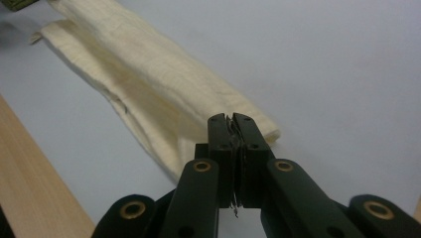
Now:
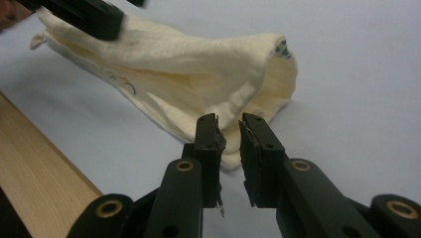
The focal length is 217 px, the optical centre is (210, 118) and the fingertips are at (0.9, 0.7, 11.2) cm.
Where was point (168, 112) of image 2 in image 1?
[153, 141]
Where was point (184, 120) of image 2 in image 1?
[166, 152]
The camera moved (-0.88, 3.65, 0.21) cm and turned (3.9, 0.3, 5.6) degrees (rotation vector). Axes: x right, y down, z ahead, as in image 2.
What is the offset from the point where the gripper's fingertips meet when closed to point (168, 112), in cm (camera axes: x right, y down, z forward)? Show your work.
Match in image 1: (153, 141)
Lens distortion: small
With the camera's turn undone = (153, 141) rotated by (-3.9, -0.3, -5.6) degrees = (154, 162)
Disparity in y = 162 - 112 = 50 px
Pixels from centre = 162 - 118 = 44 px
Depth = (focal length · move down - pixels from centre · move ahead) / disparity = (217 · 3.65 - 44 · 0.21) / 50 = (792.05 - 9.24) / 50 = 782.81 / 50 = 15.7 cm
Right of the camera = (x - centre x) · depth / focal length = (168 - 210) · 15.7 / 217 = -3.0 cm
Down from the camera = (y - centre y) · depth / focal length = (112 - 118) · 15.7 / 217 = -0.4 cm
Offset = (right, down, depth) - fingertips = (-3.0, -0.4, 15.7) - (0.9, 0.7, 11.2) = (-3.9, -1.1, 4.5) cm
Is that point where the fingertips would close? no
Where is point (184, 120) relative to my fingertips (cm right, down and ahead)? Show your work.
Match in image 1: (166, 152)
Lens distortion: small
With the camera's turn undone = (166, 152) rotated by (-3.9, -0.3, -5.6) degrees = (169, 172)
Disparity in y = 172 - 120 = 52 px
Pixels from centre = 172 - 118 = 54 px
Depth = (focal length · move down - pixels from centre · move ahead) / disparity = (217 · 3.65 - 54 · 0.21) / 52 = (792.05 - 11.34) / 52 = 780.71 / 52 = 15.0 cm
Right of the camera = (x - centre x) · depth / focal length = (184 - 210) · 15.0 / 217 = -1.8 cm
Down from the camera = (y - centre y) · depth / focal length = (120 - 118) · 15.0 / 217 = 0.1 cm
Offset = (right, down, depth) - fingertips = (-1.8, 0.1, 15.0) - (0.9, 0.7, 11.2) = (-2.7, -0.6, 3.8) cm
Is that point where the fingertips would close? no
